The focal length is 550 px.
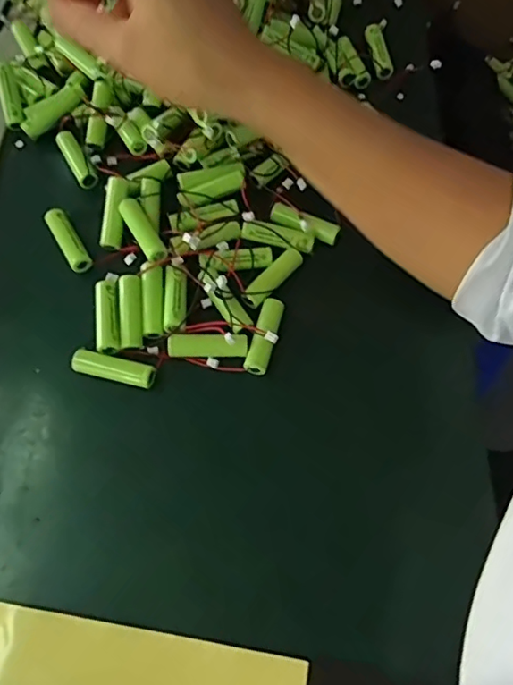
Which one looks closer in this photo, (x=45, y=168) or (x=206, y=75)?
(x=206, y=75)

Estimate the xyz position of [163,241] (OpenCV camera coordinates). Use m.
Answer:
(-0.062, -0.068, 0.371)

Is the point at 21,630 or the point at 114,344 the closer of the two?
the point at 21,630

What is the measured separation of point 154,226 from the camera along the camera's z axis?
377 millimetres

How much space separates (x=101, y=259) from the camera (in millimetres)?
384

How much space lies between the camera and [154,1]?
258 millimetres

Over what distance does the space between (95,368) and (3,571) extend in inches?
4.84

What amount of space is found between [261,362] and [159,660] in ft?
0.555

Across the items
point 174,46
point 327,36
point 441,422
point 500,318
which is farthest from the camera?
point 327,36

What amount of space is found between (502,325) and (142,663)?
27.2 centimetres

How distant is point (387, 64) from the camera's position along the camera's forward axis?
45.0 cm

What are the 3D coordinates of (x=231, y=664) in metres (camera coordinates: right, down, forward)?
(-0.012, 0.162, 0.277)

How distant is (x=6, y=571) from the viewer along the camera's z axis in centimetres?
30.2

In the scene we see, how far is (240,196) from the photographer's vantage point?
38.9 cm

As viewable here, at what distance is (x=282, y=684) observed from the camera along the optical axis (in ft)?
0.894

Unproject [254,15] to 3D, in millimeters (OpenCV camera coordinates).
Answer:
(-2, -259, 435)

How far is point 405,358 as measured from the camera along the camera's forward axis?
1.300 feet

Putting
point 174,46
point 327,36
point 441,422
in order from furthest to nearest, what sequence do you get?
point 327,36 > point 441,422 > point 174,46

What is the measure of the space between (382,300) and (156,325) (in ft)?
0.524

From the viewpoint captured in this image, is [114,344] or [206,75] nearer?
[206,75]

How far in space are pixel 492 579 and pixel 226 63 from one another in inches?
10.24

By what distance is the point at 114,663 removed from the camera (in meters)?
0.277

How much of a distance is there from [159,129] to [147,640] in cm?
32.2
